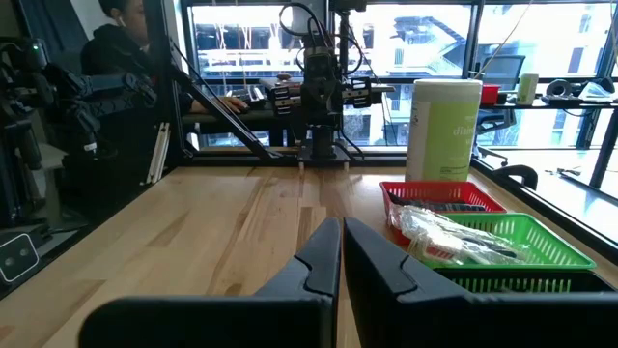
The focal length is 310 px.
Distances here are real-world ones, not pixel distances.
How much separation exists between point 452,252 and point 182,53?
27.37 inches

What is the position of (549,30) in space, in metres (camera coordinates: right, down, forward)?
(2.364, -1.451, 3.127)

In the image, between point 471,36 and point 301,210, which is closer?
point 301,210

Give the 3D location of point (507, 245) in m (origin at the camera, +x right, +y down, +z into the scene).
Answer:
(0.225, 0.083, 0.364)

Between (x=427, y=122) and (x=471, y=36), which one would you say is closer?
(x=427, y=122)

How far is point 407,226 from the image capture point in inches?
12.56

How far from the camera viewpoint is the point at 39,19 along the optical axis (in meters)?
2.06

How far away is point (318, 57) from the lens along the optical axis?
22.20 inches

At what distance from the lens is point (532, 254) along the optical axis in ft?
1.20

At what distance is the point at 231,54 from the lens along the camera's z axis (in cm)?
331.2

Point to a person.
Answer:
(115, 48)

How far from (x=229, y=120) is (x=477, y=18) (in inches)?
131.91

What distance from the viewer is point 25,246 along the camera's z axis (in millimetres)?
361

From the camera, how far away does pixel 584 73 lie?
3226 millimetres

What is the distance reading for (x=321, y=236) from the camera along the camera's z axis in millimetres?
87

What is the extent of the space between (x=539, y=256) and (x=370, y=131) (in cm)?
314.2

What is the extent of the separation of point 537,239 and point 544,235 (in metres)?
0.01

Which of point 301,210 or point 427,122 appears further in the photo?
point 301,210
